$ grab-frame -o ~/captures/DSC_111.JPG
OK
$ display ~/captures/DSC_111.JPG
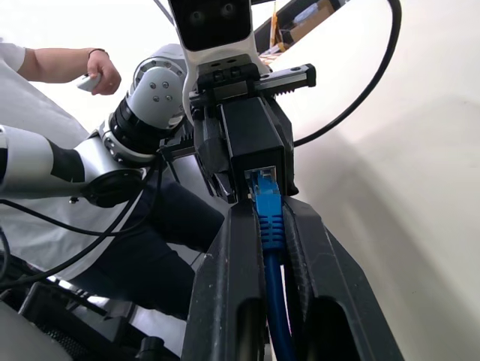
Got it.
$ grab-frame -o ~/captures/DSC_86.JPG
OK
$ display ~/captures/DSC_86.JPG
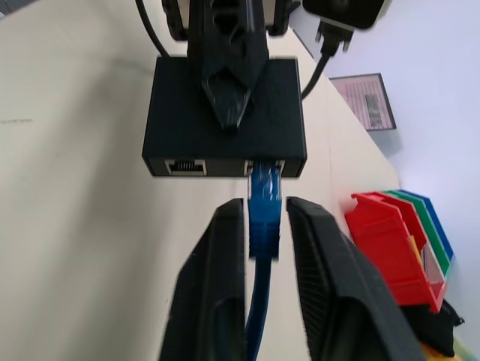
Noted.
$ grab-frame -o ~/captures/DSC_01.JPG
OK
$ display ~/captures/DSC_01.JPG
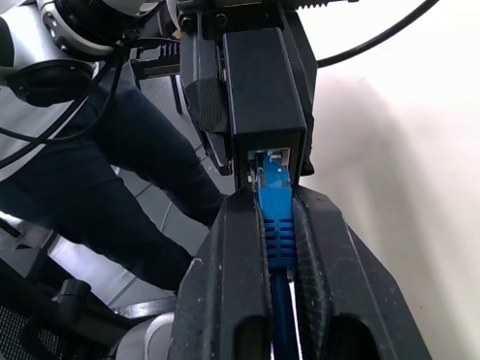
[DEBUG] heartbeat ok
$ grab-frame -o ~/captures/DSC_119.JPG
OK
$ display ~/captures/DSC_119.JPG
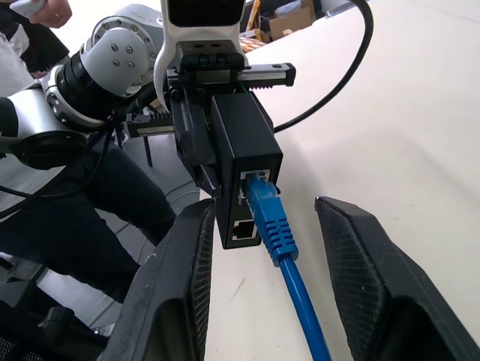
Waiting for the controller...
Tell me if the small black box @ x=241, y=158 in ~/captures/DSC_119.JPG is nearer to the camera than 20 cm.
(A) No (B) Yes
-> (B) Yes
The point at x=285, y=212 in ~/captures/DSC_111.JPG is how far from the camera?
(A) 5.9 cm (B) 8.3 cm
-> (B) 8.3 cm
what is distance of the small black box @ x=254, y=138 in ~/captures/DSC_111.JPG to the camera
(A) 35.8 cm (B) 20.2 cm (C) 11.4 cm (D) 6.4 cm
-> (C) 11.4 cm
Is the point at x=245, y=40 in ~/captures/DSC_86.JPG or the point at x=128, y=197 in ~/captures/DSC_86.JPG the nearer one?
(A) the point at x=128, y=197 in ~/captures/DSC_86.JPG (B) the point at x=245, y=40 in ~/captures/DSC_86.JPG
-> (B) the point at x=245, y=40 in ~/captures/DSC_86.JPG
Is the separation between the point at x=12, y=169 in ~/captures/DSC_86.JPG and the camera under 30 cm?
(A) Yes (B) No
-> (A) Yes
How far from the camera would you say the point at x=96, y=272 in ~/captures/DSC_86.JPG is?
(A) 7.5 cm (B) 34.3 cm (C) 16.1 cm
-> (C) 16.1 cm
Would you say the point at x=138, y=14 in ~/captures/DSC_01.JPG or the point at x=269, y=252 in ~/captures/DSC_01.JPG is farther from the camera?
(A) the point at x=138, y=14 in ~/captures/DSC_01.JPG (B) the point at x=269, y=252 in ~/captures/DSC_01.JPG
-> (A) the point at x=138, y=14 in ~/captures/DSC_01.JPG
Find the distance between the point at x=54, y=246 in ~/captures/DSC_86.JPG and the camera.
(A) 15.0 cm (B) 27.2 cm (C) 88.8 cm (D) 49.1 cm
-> (A) 15.0 cm
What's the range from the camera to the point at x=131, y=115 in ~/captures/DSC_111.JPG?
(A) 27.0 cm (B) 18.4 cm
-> (A) 27.0 cm
